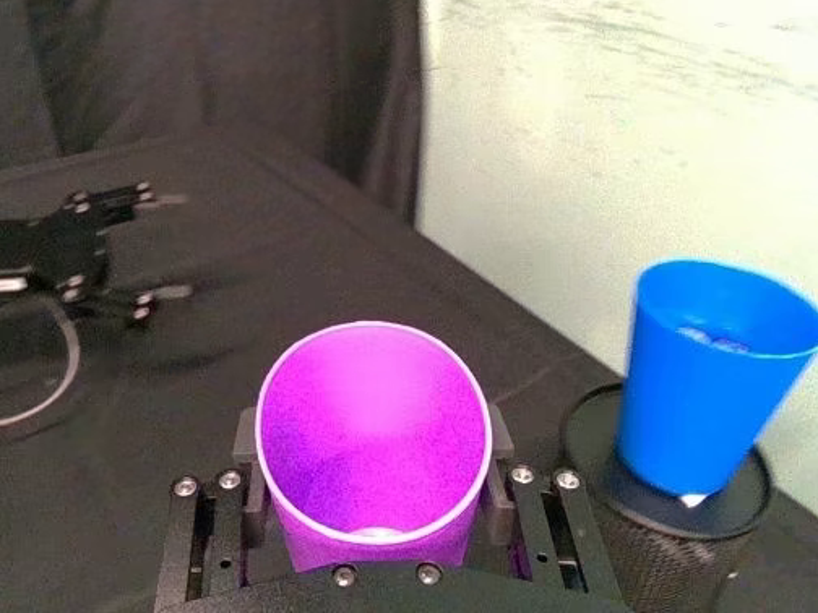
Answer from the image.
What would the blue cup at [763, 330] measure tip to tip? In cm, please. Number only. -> 9.5
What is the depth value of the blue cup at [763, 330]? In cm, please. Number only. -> 25.5
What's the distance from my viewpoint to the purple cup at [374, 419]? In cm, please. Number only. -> 17.1
